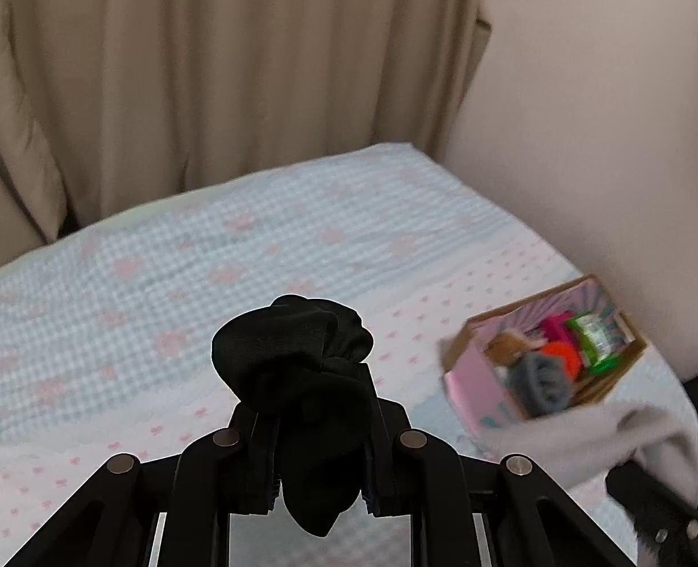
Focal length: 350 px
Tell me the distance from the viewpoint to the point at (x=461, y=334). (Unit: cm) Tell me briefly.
Looking through the camera, the point at (x=461, y=334) is about 40.9 cm away.
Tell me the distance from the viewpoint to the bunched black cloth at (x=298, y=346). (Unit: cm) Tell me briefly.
Looking through the camera, the bunched black cloth at (x=298, y=346) is about 9.1 cm away.
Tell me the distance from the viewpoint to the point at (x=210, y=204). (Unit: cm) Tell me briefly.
Looking through the camera, the point at (x=210, y=204) is about 56.3 cm away.
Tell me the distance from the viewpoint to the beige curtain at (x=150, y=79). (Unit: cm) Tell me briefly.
Looking through the camera, the beige curtain at (x=150, y=79) is about 47.5 cm away.
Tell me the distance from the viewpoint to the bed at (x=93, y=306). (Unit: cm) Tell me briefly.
Looking through the camera, the bed at (x=93, y=306) is about 42.0 cm away.
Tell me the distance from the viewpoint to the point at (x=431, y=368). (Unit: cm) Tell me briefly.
Looking through the camera, the point at (x=431, y=368) is about 45.6 cm away.
